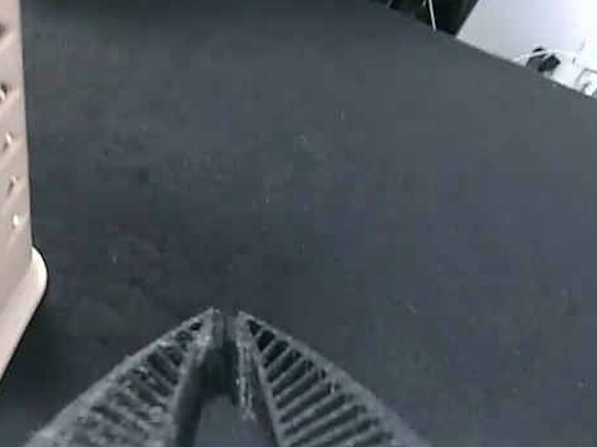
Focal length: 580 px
Looking at point (357, 5) and point (62, 73), what sits nearer the lens is point (62, 73).
Looking through the camera, point (427, 389) is about 0.226 m away.
The depth of point (480, 180) exceeds that of point (283, 274) by 0.080 m.
